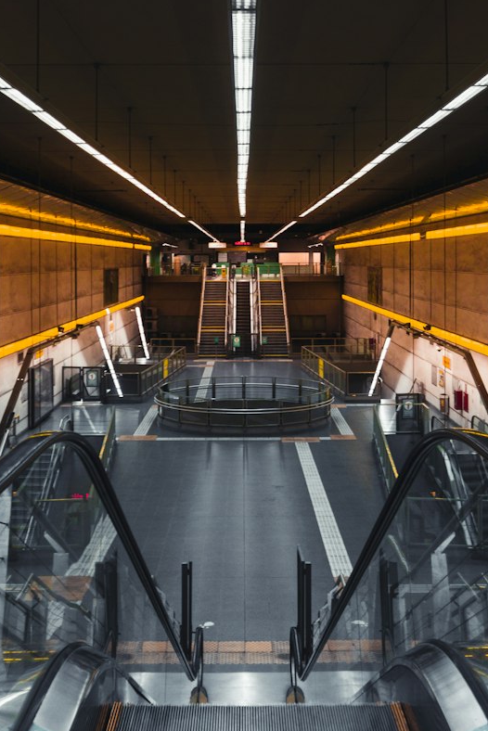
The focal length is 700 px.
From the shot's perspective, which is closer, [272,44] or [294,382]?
[272,44]

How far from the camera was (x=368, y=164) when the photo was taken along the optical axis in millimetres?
8398

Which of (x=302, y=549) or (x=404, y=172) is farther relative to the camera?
(x=404, y=172)

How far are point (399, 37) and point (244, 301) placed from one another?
28.7 meters

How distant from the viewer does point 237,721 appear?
12.2ft

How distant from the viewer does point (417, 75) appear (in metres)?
7.77

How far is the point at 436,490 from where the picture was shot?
9.90 m

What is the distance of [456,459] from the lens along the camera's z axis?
9136 millimetres

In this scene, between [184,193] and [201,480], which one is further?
[184,193]

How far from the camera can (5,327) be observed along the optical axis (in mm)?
14984

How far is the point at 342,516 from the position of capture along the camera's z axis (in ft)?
36.8

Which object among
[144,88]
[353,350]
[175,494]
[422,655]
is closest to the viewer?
[422,655]

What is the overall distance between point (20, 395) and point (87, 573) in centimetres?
1175

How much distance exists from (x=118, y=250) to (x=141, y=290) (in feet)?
21.3

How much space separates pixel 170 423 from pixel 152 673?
444 inches

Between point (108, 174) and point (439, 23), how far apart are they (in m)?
10.2

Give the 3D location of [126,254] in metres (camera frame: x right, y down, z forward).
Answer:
(-5.19, -4.95, 30.58)

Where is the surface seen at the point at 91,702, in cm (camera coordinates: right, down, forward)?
(-65, 141, 324)

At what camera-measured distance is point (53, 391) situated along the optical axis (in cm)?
1940

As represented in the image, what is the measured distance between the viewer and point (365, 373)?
862 inches

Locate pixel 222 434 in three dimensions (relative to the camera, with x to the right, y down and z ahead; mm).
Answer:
(-513, 1532, 16813)

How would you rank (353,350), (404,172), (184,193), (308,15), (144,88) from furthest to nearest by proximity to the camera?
(353,350), (184,193), (404,172), (144,88), (308,15)

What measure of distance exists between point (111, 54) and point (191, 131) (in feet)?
12.9
